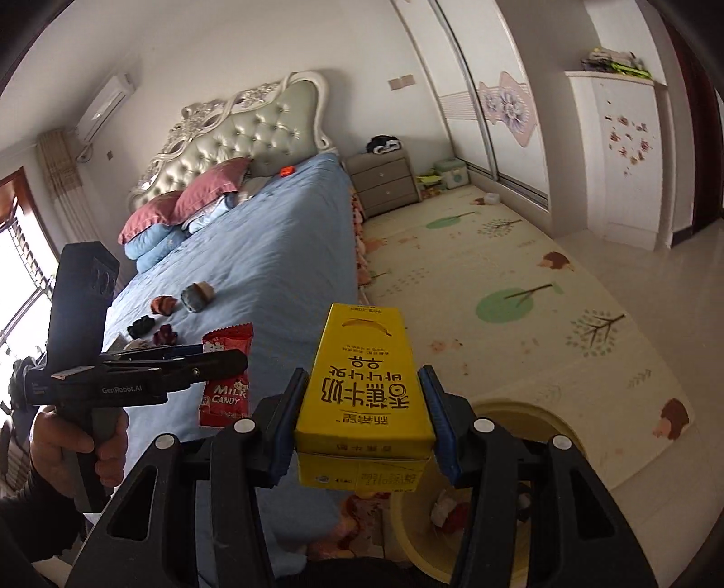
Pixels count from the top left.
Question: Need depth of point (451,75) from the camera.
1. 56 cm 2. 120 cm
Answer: 2

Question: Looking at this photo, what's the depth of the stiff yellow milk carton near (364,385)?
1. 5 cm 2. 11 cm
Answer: 2

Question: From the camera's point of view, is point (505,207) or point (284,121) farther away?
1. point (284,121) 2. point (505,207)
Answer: 1

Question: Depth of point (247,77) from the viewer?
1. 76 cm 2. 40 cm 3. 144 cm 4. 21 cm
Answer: 3

